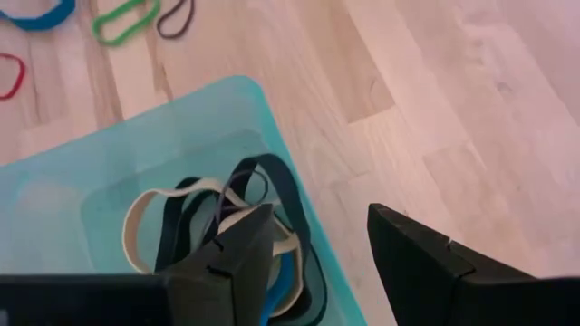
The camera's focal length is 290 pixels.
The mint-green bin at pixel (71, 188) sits 240mm from the gripper's fingertips.
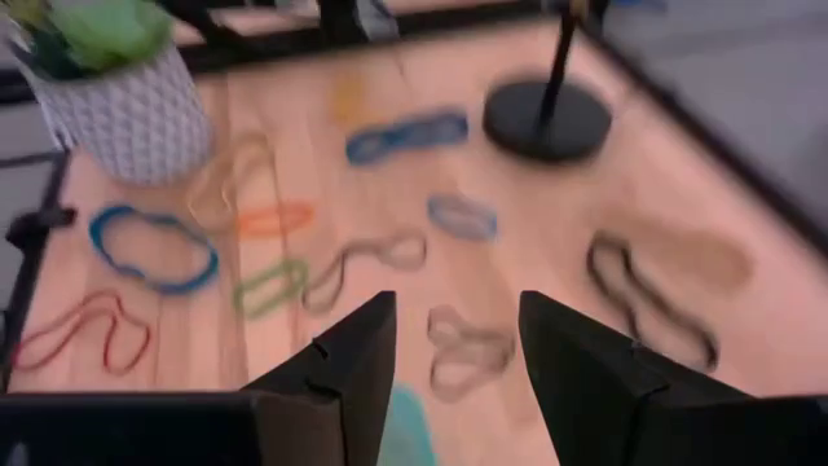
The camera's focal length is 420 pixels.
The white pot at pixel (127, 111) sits 421mm from the gripper's fingertips.
